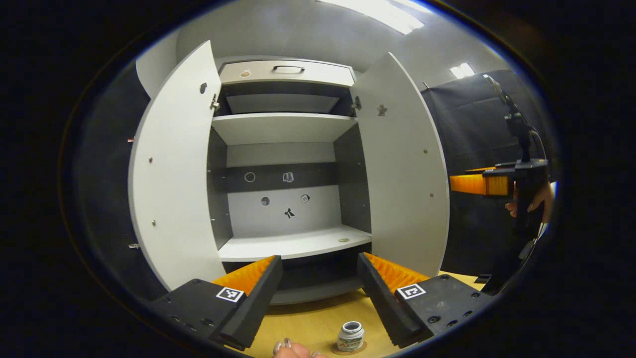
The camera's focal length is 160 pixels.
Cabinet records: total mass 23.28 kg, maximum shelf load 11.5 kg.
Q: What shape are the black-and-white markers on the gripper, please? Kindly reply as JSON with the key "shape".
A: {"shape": "square"}
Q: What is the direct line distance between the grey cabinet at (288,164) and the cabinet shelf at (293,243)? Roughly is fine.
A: 38 centimetres
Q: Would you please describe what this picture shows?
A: A fisheye view shows an open white cabinet with shelves, with a gripper in front of it and a small jar standing on a wooden surface below.
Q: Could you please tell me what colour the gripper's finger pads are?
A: Orange
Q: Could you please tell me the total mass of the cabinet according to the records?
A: The cabinet's total mass is 23.28 kg.
